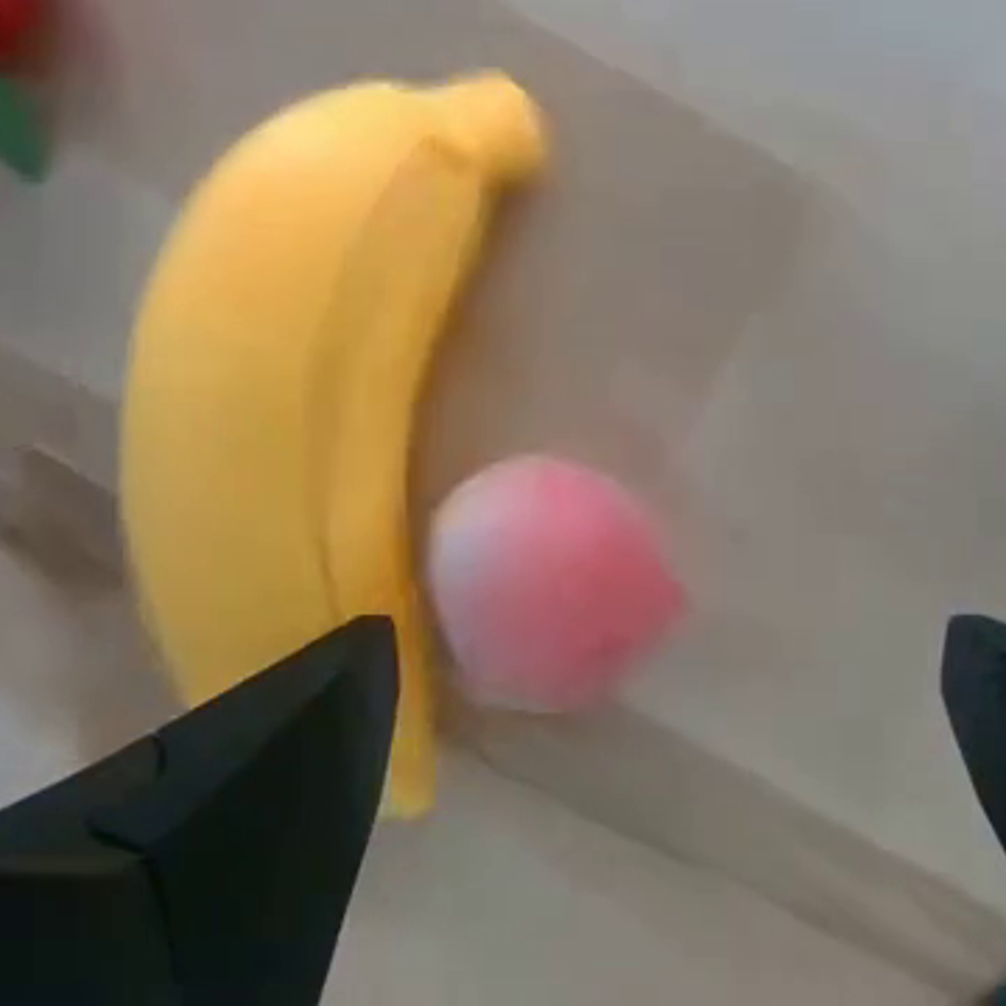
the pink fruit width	1.1 inches
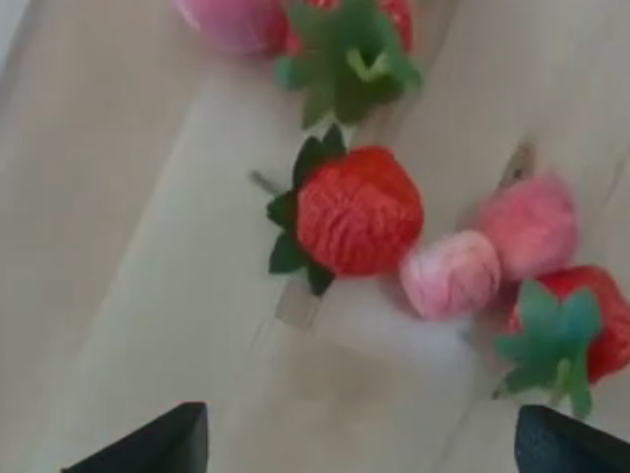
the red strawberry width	1.2 inches
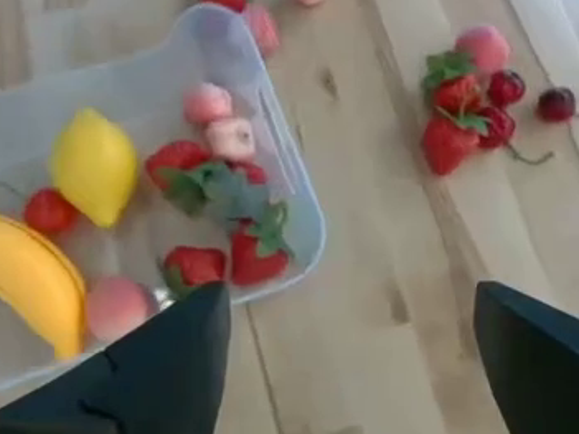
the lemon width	1.8 inches
